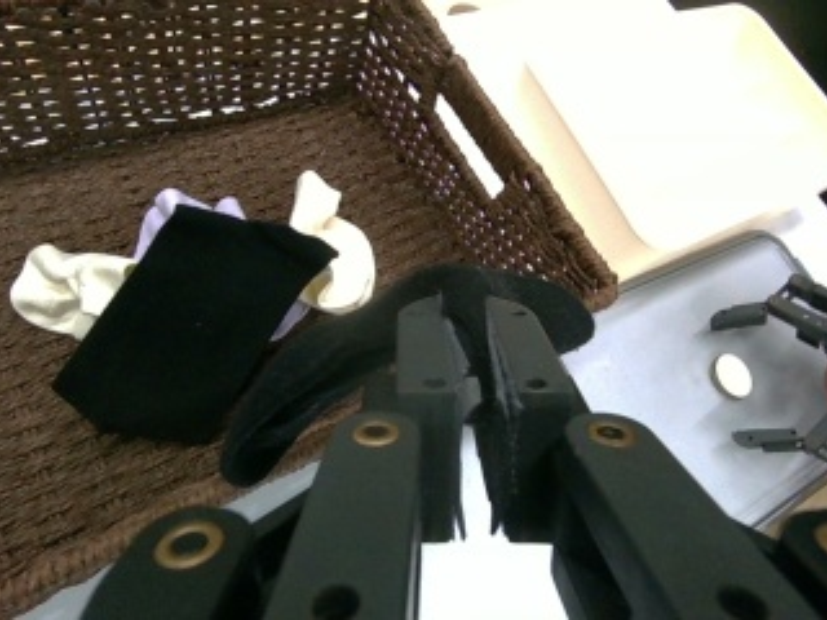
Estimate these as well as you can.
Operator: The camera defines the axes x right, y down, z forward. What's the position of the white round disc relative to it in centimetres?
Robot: 25.5, 5.6, 44.0
